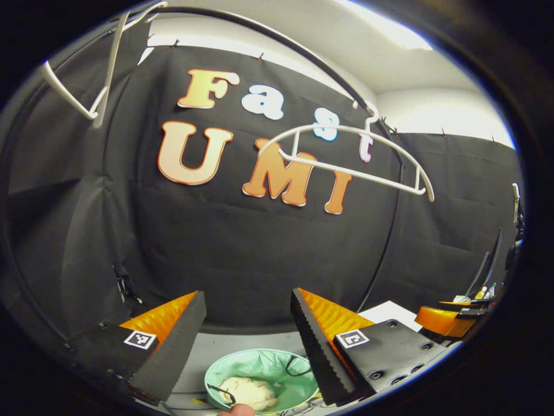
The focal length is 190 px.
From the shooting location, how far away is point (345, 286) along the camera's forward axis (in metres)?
1.182

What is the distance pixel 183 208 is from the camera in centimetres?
76.1

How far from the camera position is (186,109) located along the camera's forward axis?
68.1 cm

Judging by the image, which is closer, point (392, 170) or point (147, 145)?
point (147, 145)

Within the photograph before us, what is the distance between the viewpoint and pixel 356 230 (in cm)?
114.4

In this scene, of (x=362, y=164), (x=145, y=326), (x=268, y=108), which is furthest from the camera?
(x=362, y=164)

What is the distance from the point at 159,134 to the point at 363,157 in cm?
123.1

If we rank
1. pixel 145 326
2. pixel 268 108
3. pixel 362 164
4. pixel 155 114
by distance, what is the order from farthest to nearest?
1. pixel 362 164
2. pixel 268 108
3. pixel 155 114
4. pixel 145 326

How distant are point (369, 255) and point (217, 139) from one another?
130.2 cm

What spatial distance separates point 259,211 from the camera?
0.888 m

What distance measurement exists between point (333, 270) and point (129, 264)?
1214 millimetres

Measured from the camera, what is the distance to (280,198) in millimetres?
923

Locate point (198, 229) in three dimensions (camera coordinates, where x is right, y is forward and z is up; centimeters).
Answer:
(-36.0, 79.6, -11.5)

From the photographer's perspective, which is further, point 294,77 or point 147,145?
point 294,77

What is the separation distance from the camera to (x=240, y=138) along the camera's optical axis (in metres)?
0.812

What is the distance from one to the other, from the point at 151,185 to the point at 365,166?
50.47 inches

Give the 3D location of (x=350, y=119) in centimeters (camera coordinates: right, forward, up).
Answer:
(52.8, 106.2, 67.7)

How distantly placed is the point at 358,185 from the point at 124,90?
1520mm

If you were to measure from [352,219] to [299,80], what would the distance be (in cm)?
105.0

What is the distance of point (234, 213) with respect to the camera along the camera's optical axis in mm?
842

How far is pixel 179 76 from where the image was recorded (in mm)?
607

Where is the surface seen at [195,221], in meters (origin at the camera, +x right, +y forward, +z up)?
(-0.372, 0.785, -0.068)

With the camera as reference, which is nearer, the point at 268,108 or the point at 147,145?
the point at 147,145
